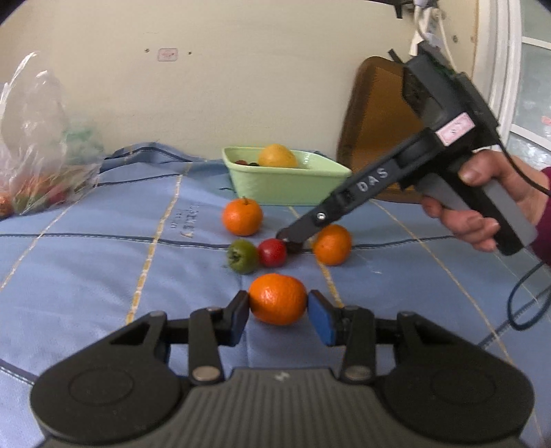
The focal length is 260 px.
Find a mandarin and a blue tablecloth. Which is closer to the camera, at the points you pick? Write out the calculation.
Mandarin: at (277, 299), depth ≈ 13.9 cm
Blue tablecloth: at (86, 269), depth ≈ 17.3 cm
Depths: 13.9 < 17.3
Answer: mandarin
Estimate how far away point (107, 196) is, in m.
0.293
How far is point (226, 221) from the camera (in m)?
0.246
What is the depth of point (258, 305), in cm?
14.2
